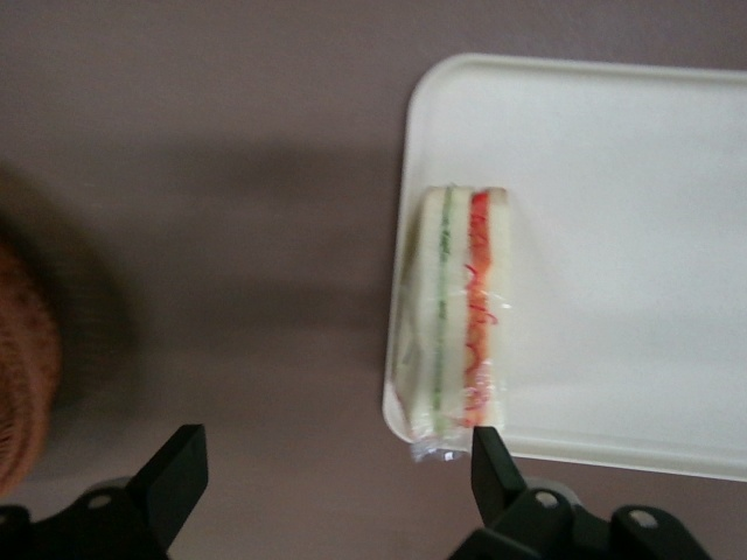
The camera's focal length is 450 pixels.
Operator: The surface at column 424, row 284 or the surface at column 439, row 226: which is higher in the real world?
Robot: The surface at column 424, row 284
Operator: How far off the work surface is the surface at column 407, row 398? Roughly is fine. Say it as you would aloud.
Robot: Seven centimetres
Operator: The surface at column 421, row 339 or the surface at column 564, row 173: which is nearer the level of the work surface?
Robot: The surface at column 564, row 173
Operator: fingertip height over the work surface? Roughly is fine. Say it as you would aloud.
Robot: Sixteen centimetres
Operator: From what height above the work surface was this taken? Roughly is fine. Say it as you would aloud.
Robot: Twenty-nine centimetres
